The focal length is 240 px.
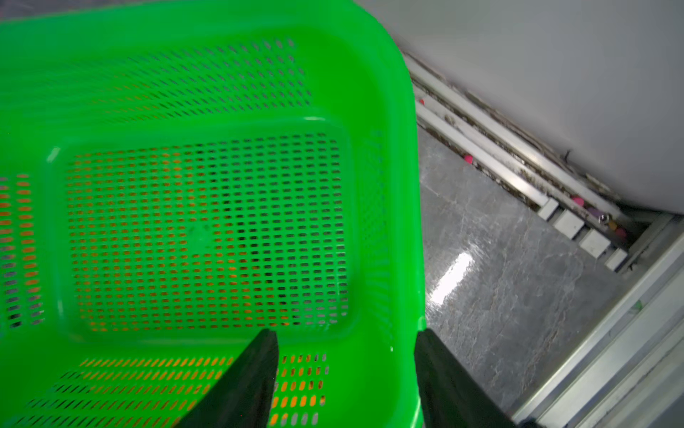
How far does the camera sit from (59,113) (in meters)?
0.18

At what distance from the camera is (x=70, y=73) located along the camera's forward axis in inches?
5.67

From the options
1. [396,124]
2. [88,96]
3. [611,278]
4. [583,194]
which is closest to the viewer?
[396,124]

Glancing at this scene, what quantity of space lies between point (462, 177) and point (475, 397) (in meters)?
0.19

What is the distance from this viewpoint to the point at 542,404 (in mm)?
231

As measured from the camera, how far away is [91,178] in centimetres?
22.4

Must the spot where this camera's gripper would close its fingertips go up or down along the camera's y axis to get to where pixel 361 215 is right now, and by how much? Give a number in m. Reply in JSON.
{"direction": "up", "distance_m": 0.047}

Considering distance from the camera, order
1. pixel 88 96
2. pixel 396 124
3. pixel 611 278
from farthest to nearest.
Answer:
pixel 611 278 → pixel 88 96 → pixel 396 124

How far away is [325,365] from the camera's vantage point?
187 millimetres

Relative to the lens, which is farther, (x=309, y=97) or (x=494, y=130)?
(x=494, y=130)

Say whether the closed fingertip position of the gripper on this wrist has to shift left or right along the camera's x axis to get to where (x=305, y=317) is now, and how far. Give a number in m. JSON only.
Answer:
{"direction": "left", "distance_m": 0.032}

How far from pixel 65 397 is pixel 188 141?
206 millimetres

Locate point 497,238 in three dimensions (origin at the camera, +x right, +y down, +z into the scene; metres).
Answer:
(0.146, 0.024, 0.224)

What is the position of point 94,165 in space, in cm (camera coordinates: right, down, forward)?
(-23.1, -3.9, 22.3)

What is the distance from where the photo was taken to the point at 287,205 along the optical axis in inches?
8.58

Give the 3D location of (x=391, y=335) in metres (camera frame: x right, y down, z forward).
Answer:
(0.028, 0.064, 0.133)

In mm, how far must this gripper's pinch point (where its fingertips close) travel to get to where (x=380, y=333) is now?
69

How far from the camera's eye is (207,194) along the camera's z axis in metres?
0.22

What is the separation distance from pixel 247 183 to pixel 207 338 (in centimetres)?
13.8

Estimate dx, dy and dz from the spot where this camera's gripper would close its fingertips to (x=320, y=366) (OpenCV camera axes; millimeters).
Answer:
(-17, 62, 91)

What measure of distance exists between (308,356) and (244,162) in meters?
0.16

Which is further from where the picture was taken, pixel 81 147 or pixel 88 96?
pixel 81 147

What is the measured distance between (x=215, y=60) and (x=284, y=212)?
0.11 meters

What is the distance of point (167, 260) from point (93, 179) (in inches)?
3.96

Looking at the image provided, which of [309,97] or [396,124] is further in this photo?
[309,97]

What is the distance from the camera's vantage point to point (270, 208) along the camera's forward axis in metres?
0.21

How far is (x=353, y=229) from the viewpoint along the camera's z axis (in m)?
0.20
